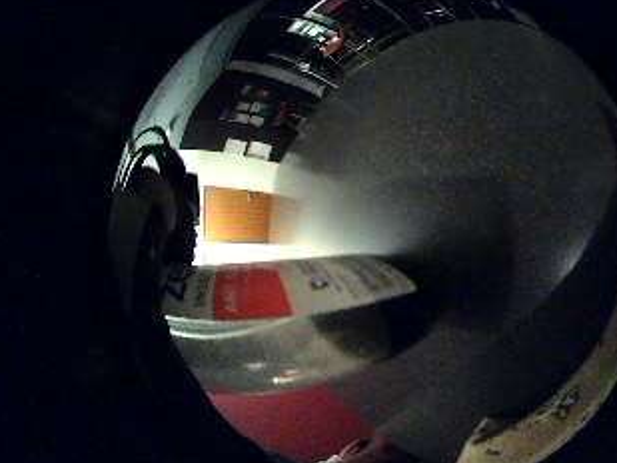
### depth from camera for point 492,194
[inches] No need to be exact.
I'd estimate 2 inches.

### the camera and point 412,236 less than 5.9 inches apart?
yes

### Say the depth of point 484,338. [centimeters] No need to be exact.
Roughly 4 centimeters from the viewpoint.

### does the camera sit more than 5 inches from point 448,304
no

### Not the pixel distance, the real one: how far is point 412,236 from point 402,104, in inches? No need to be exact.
That's roughly 5 inches.

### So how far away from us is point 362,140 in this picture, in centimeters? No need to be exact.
It's about 15 centimeters away.

